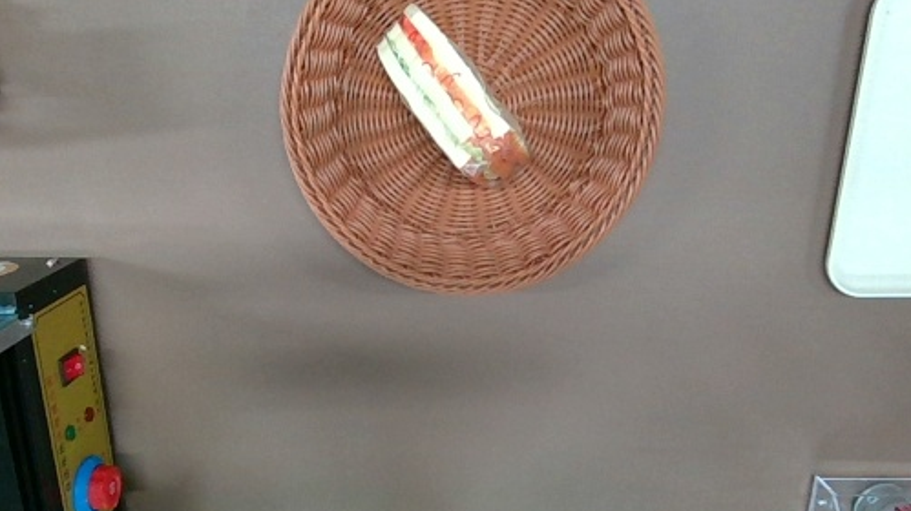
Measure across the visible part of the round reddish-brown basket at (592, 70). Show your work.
Actual span ≈ 29.3 cm
Edge pixels: (280, 95), (663, 95)
Apparent span = 663 − 280 = 383 px
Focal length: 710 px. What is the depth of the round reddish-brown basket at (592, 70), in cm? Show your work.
Distance from the camera = focal length × actual span / apparent span = 710 × 29.3 / 383 = 54.3 cm
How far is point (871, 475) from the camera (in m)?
0.69
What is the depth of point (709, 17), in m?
0.57
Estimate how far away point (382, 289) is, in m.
0.65
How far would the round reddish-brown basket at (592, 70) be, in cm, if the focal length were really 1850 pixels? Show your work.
Distance from the camera = focal length × actual span / apparent span = 1850 × 29.3 / 383 = 141.5 cm
